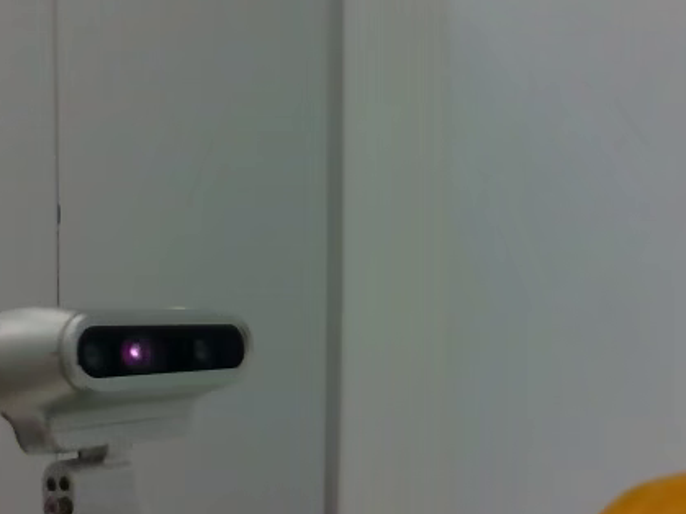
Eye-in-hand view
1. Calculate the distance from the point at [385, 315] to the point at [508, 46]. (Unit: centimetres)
The distance separating the point at [385, 315] and the point at [508, 46] is roughly 36.5 cm.
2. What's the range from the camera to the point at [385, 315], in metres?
The z-distance from the camera to the point at [385, 315] is 1.040 m.
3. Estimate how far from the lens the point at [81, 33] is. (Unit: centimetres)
The estimated depth of the point at [81, 33] from the camera is 119.6 cm.
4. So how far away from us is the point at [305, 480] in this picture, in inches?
The point at [305, 480] lies at roughly 49.5 in from the camera.
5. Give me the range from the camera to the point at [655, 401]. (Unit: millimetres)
The point at [655, 401] lies at roughly 593 mm from the camera.
